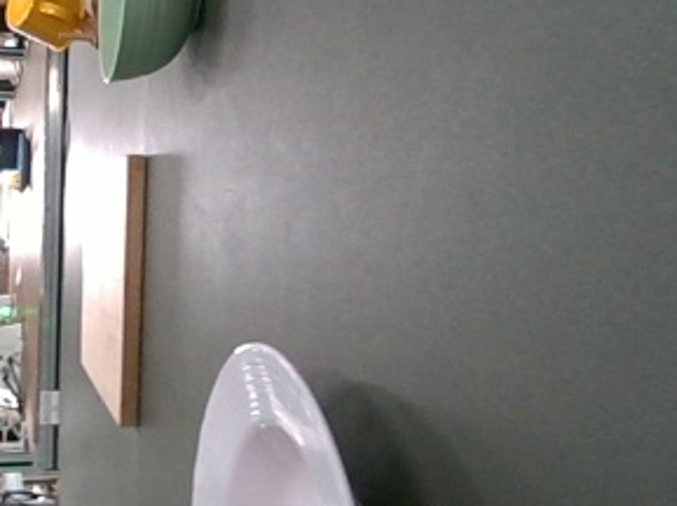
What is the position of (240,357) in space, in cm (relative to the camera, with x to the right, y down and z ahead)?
(-4.0, 4.2, 36.5)

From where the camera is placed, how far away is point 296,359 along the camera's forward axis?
0.411 meters

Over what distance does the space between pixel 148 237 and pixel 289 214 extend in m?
0.348

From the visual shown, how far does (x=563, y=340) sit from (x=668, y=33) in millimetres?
76

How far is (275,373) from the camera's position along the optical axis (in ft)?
1.096

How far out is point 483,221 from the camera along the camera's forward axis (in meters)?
0.266

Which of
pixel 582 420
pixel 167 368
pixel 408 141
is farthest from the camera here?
pixel 167 368

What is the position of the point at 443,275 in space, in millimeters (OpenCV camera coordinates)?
(31, 7, 287)

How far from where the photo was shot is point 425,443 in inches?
11.66

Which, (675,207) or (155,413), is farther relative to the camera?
(155,413)

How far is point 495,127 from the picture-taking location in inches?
10.30

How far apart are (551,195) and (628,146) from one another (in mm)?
30

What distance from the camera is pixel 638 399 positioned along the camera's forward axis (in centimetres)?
20.7

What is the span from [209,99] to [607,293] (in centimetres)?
38.8

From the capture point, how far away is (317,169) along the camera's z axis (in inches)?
15.26

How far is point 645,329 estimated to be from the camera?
0.206 m

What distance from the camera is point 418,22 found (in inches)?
11.99

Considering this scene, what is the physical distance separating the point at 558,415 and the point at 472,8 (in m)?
0.120

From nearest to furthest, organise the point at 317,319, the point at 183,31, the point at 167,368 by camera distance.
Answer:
the point at 317,319
the point at 183,31
the point at 167,368

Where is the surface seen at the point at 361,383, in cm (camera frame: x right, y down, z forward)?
(0.8, 4.8, 34.3)

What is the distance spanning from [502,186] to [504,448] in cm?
7.1

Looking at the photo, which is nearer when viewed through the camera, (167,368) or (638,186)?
(638,186)

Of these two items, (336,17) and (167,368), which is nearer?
(336,17)
